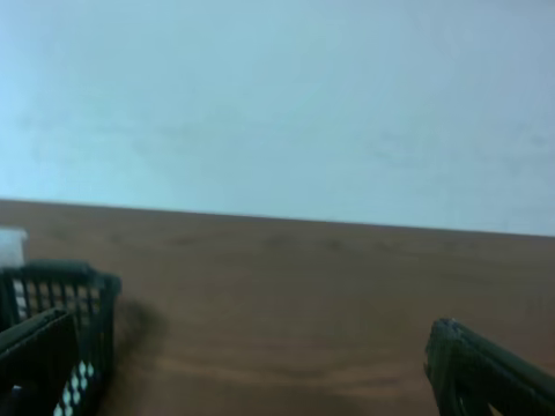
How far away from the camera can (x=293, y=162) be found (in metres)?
0.591

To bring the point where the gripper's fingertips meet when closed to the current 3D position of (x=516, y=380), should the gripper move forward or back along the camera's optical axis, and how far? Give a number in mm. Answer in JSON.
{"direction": "back", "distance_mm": 28}

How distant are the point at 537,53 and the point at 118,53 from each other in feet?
1.899

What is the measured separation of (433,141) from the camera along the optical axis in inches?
22.89

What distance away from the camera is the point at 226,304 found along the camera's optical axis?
0.432 metres

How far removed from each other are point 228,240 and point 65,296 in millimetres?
268

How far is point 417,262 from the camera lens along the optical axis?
54.8 cm

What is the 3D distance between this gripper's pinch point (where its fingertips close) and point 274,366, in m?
0.287

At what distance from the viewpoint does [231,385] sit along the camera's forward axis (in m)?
0.333

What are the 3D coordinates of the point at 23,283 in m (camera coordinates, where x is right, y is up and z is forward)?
(-0.231, -0.069, 0.323)

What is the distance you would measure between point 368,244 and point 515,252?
224 millimetres

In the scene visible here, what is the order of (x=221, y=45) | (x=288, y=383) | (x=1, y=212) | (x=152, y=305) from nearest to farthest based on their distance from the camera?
1. (x=288, y=383)
2. (x=152, y=305)
3. (x=221, y=45)
4. (x=1, y=212)

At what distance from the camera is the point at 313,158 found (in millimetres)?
589

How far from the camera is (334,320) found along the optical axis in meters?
0.423

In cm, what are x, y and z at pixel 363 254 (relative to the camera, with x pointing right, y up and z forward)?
(12.4, -6.8, 55.7)

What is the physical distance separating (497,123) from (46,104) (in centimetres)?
67.9

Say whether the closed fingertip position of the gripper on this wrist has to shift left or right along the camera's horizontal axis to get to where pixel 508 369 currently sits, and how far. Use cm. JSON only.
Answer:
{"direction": "right", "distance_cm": 4.8}

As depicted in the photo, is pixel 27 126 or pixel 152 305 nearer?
pixel 152 305

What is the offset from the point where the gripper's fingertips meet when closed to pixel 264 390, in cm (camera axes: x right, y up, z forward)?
(-0.5, -12.7, 23.7)

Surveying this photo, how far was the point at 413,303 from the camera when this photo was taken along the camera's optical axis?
0.463 m

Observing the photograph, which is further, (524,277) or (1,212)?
(1,212)

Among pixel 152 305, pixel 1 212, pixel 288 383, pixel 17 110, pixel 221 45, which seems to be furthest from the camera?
pixel 1 212

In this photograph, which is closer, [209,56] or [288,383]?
[288,383]

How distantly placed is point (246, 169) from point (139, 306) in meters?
0.272

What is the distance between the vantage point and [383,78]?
0.539m

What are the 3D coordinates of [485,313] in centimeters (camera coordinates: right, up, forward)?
(24.2, -12.4, 45.6)

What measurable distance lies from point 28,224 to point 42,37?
284 millimetres
